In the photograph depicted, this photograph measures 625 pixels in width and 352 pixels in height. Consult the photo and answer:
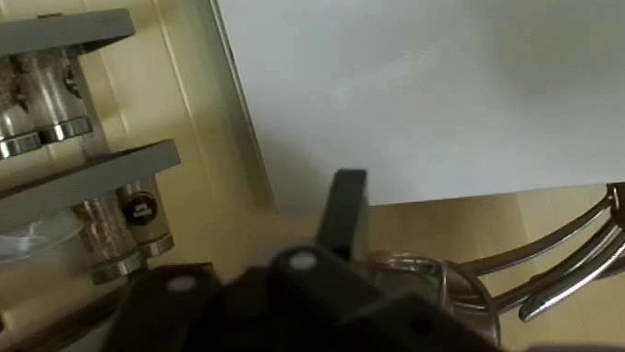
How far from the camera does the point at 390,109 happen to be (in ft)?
2.146

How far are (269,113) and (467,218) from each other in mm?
395

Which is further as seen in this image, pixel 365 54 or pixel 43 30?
pixel 365 54

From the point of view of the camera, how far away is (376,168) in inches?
27.11

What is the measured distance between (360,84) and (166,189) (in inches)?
9.04

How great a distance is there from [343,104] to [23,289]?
32.2cm

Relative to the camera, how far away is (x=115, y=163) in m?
0.605

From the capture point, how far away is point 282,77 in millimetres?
713

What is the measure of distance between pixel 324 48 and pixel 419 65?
104 millimetres

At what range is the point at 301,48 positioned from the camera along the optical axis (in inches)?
27.04

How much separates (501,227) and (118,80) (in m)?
0.628

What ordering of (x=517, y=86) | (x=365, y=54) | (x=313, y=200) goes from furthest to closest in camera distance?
1. (x=313, y=200)
2. (x=365, y=54)
3. (x=517, y=86)

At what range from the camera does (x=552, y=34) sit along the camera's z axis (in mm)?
539

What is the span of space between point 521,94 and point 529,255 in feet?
0.803

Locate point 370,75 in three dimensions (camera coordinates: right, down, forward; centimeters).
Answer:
(5.7, -9.8, 65.2)

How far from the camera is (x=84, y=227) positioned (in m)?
0.632

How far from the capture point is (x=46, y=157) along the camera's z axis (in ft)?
2.039

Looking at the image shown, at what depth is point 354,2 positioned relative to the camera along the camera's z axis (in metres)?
0.635

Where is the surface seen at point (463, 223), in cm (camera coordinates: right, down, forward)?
(22.1, 6.9, 97.8)

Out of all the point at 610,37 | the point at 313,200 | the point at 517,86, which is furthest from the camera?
the point at 313,200

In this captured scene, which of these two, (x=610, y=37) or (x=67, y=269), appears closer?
(x=610, y=37)

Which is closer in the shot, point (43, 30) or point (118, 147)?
point (43, 30)

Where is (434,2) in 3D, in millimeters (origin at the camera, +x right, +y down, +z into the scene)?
(109, -156, 589)
